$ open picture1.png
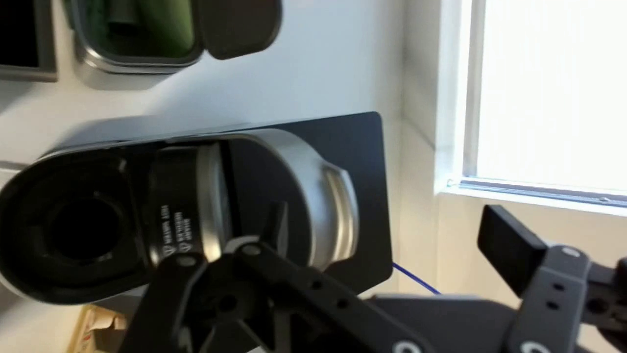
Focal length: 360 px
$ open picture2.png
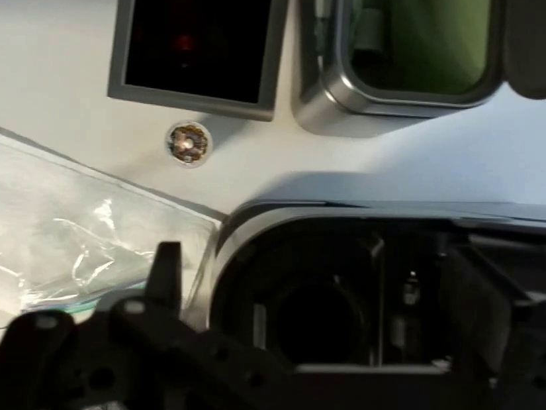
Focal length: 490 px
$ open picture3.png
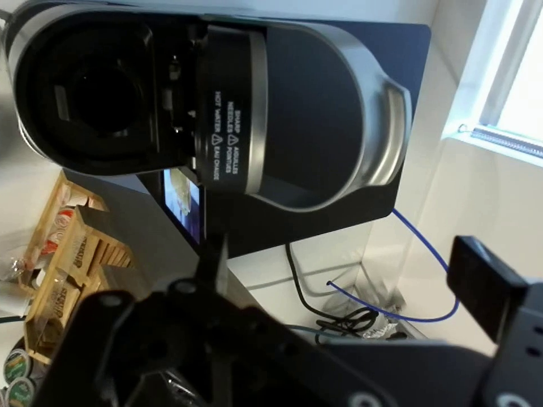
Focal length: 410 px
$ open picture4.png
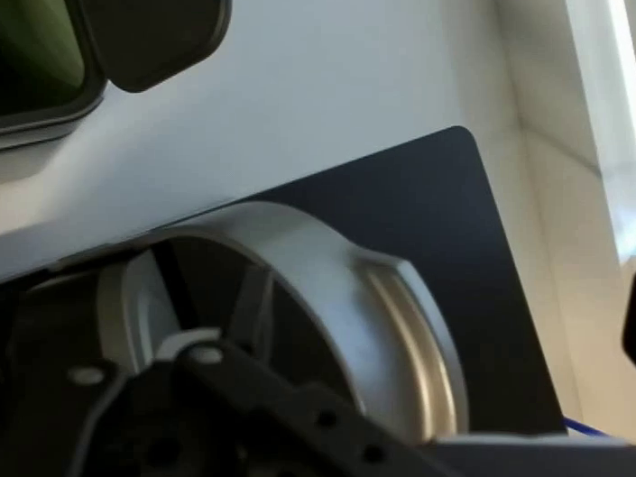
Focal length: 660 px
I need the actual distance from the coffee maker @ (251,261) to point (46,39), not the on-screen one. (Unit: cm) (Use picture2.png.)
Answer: ~42.2 cm.
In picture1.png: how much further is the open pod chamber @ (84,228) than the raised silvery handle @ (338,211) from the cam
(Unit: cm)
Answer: ~5.1 cm.
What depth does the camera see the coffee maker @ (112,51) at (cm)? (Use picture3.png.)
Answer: ~29.2 cm.
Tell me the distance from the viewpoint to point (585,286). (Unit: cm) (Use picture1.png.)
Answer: ~9.2 cm.
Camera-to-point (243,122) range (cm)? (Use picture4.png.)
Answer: ~67.2 cm.
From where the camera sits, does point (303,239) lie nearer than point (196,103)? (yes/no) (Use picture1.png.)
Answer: Yes.
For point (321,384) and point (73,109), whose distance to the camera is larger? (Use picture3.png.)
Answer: Point (73,109).
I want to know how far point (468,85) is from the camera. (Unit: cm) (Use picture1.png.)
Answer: ~87.7 cm.
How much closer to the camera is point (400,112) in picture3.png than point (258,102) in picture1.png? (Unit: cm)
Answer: 43.8 cm.
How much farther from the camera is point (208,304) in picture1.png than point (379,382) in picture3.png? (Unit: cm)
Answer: 2.6 cm.
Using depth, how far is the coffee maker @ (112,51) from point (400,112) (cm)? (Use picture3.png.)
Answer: ~20.1 cm.
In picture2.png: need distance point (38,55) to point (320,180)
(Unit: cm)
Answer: ~35.3 cm.
